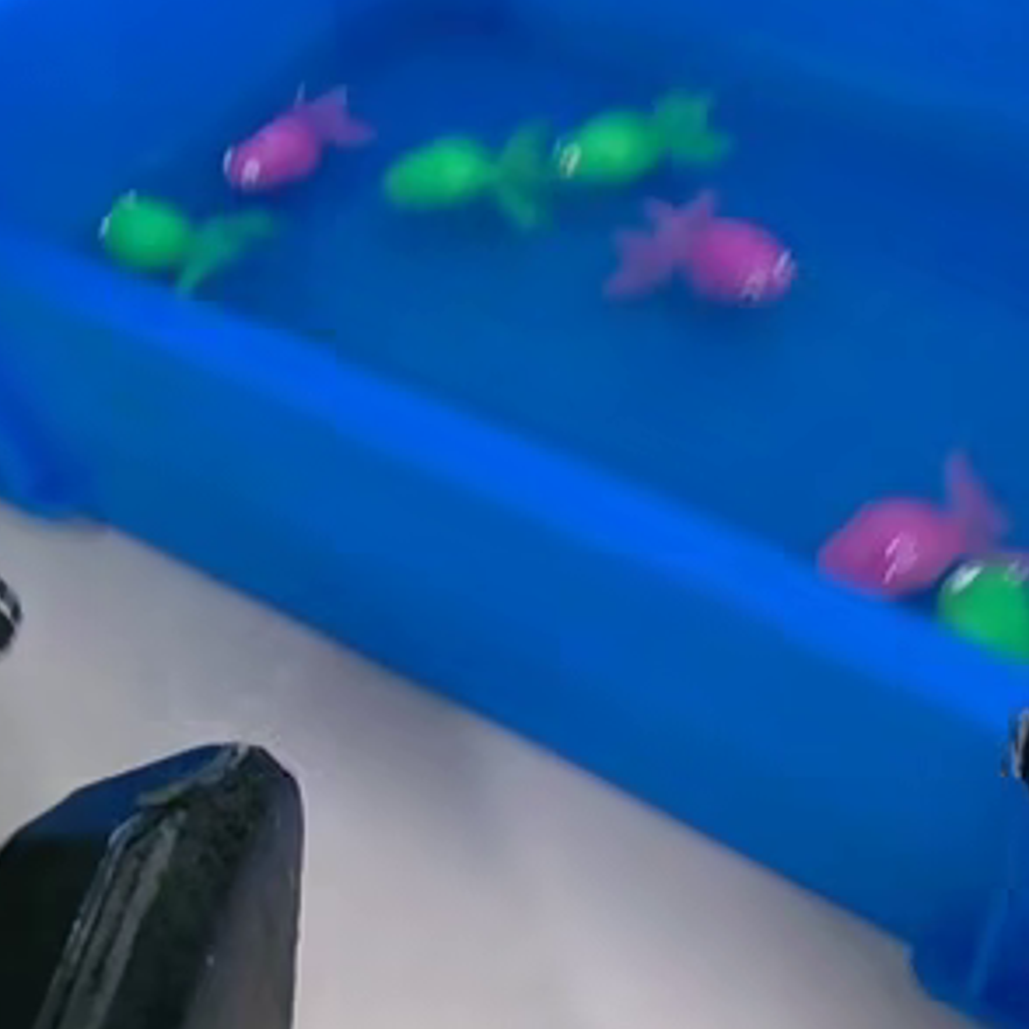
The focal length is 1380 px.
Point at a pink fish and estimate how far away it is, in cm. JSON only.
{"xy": [736, 264], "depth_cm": 29.1}
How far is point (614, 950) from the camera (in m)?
0.23
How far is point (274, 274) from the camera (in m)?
0.32
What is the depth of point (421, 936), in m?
0.24
